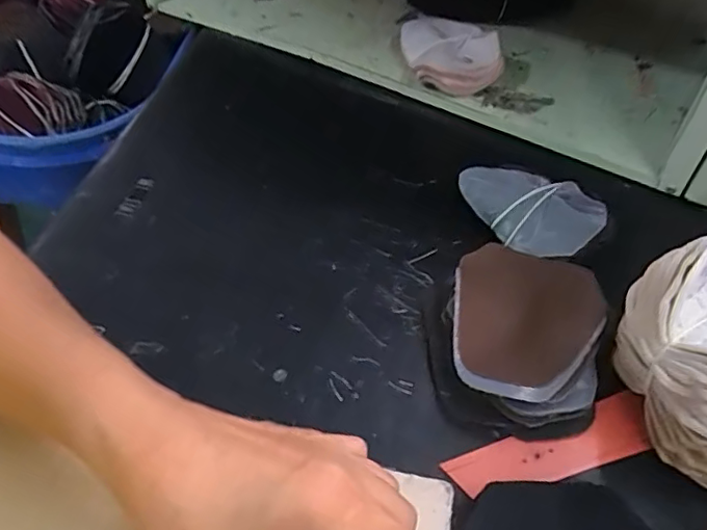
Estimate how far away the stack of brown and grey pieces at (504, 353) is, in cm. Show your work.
Edges: (501, 244), (501, 433)
True size ≈ 11.6 cm
Size in the image = 433 − 244 = 189 px
Focal length ≈ 580 px
Depth = focal length × true size ÷ size in the image = 580 × 11.6 ÷ 189 = 35.6 cm
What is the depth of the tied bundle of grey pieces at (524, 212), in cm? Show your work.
Edges: (458, 186), (608, 220)
True size ≈ 11.0 cm
Size in the image = √((608 − 458)² + (220 − 186)²) = 154 px
Depth = focal length × true size ÷ size in the image = 580 × 11.0 ÷ 154 = 41.4 cm
